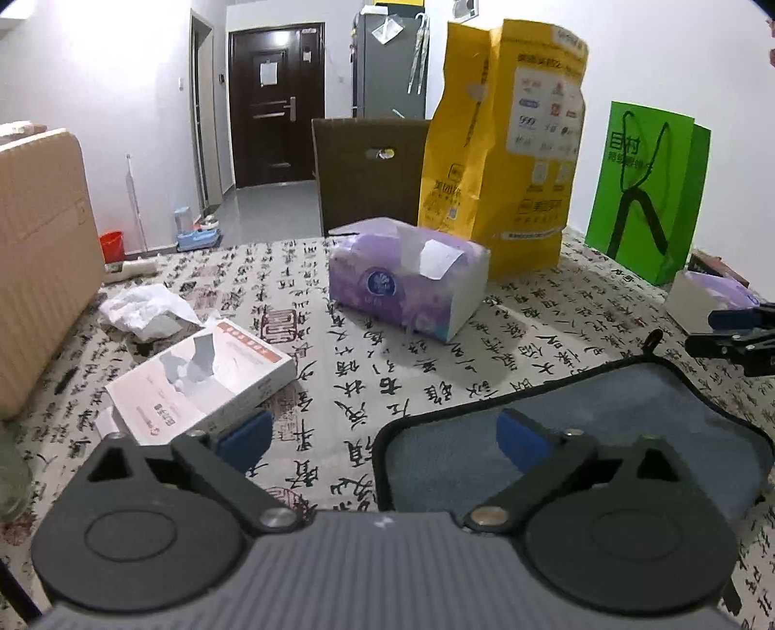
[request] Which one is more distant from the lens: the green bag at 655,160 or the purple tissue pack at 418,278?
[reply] The green bag lies farther out.
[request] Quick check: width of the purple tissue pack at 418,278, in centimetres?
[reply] Approximately 9.0 centimetres.
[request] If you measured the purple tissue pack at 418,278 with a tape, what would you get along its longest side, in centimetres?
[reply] 15.6 centimetres.
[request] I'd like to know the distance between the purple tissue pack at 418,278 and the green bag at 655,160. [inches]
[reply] 17.4 inches or so.
